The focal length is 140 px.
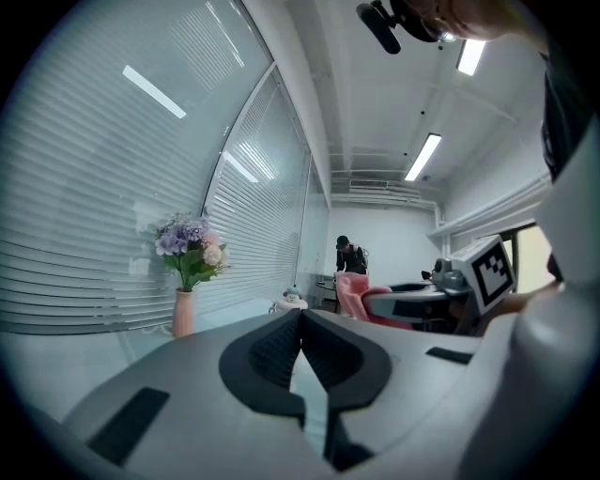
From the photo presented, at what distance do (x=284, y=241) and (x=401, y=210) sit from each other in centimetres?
354.2

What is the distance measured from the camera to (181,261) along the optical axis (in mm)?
271

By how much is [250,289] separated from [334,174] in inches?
135.09

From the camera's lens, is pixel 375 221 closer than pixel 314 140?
No

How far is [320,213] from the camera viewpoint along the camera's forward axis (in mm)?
2456

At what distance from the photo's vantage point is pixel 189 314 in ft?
0.96

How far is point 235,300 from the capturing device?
622mm

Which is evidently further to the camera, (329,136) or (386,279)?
(386,279)

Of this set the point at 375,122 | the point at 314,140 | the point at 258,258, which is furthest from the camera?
the point at 375,122

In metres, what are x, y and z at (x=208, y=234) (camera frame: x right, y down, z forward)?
(-0.220, -0.013, 0.307)

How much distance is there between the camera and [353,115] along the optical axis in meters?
1.80

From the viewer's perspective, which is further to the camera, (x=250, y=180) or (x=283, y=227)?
(x=283, y=227)

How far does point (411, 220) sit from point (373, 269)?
64.58 inches

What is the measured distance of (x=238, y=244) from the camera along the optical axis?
64.2cm

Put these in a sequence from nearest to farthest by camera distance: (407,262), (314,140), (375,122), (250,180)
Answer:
(250,180)
(314,140)
(375,122)
(407,262)

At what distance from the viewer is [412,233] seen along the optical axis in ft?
9.97

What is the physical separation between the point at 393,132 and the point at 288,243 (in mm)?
2742

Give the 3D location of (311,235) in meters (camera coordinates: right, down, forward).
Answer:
(0.154, -0.065, 1.926)

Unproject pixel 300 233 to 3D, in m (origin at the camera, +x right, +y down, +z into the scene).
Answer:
(0.000, -0.069, 1.461)

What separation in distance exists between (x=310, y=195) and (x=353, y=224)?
2.16 m

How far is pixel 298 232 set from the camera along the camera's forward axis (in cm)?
140.9

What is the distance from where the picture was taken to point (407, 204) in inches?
116.93

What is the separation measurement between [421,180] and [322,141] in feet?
8.03
